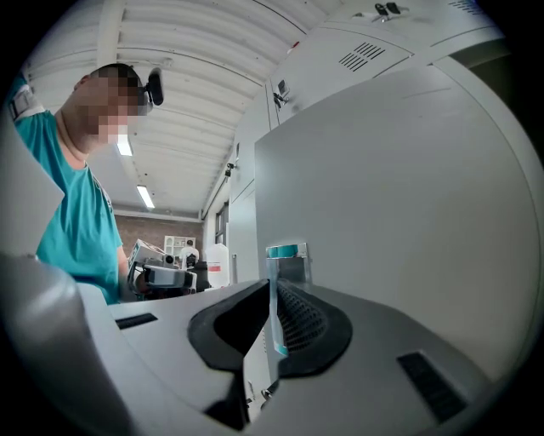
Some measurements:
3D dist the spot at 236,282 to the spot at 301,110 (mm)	445
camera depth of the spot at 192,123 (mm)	1361
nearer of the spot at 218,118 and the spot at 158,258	spot at 158,258
